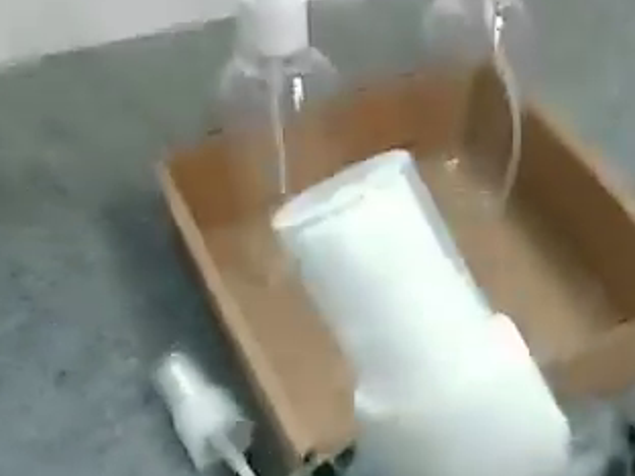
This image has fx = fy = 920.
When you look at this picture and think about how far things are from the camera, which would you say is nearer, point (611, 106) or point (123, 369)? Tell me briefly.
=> I'd say point (123, 369).
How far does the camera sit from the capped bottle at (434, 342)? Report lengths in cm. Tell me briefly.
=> 11.7 centimetres, roughly.
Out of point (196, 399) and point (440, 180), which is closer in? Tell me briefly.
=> Point (196, 399), I think.
